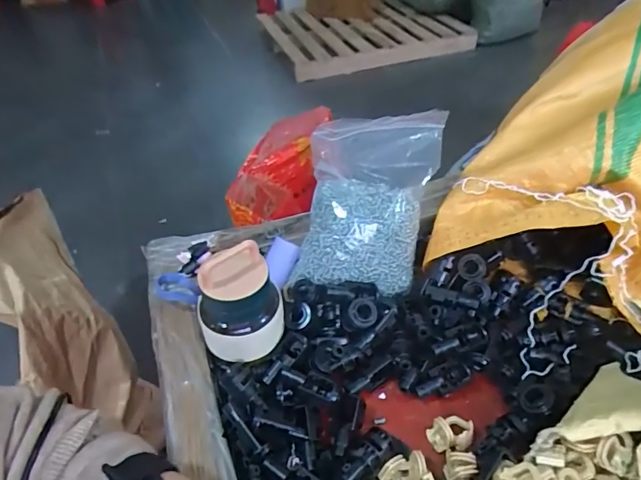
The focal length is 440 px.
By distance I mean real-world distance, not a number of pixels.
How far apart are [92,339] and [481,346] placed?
0.713 m

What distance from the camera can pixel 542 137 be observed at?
1.488 feet

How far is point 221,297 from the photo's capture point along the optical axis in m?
0.362

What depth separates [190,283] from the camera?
473 mm

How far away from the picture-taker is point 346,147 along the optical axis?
460mm

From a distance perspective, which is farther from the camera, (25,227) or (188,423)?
(25,227)

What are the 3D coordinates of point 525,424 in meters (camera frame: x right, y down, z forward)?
(0.173, 0.156, 0.371)

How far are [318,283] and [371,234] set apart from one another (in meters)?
0.077

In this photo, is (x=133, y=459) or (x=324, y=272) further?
(x=324, y=272)

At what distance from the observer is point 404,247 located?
0.461 meters

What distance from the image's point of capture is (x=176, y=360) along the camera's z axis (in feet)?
1.391

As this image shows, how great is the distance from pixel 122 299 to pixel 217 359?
1.110m

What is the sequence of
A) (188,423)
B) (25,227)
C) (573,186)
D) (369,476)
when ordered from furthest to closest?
1. (25,227)
2. (573,186)
3. (188,423)
4. (369,476)

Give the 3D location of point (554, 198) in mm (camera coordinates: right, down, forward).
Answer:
(215, -38, 403)

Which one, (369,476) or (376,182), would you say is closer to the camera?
(369,476)

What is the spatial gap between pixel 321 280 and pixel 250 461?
182 mm

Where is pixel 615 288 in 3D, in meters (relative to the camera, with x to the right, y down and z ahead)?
(0.247, 0.040, 0.367)

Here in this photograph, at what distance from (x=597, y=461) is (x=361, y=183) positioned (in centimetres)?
31.1

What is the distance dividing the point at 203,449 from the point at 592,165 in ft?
1.403

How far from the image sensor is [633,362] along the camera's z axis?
37.1 centimetres

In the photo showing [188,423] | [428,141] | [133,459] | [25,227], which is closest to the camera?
[133,459]

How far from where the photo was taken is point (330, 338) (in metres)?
0.428

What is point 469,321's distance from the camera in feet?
1.387
